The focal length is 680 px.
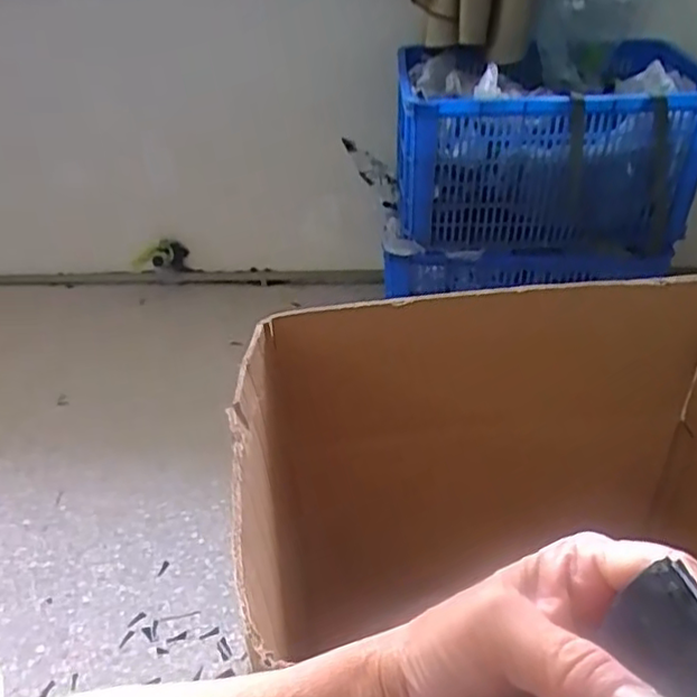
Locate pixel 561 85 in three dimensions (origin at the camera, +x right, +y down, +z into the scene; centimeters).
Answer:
(45.1, -55.6, 145.2)

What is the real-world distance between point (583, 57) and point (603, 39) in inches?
2.25

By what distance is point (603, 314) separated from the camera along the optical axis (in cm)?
85.7

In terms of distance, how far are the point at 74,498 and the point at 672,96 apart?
1421 mm

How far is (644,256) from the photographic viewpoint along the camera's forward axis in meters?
1.48

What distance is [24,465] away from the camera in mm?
1561

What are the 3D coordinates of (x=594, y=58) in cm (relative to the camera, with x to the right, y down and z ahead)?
(55.2, -65.0, 154.4)

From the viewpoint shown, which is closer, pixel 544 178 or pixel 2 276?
pixel 544 178

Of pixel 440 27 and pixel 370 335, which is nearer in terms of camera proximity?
pixel 370 335

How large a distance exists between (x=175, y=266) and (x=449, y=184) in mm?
1210

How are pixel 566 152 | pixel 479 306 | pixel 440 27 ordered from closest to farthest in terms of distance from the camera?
pixel 479 306, pixel 566 152, pixel 440 27

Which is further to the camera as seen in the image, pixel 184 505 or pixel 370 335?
pixel 184 505

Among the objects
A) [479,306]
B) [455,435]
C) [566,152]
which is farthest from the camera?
[566,152]

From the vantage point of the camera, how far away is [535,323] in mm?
860

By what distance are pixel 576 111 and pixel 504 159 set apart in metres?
0.17

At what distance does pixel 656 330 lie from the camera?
86.9 cm

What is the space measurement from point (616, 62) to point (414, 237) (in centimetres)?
62.2

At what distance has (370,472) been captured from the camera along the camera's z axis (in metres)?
1.01

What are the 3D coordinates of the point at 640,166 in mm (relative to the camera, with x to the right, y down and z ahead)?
(579, -361, 1363)

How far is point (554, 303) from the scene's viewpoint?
0.84 m

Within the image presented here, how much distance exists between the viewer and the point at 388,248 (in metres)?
1.56

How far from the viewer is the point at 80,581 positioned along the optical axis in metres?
1.25

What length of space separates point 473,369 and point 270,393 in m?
0.28
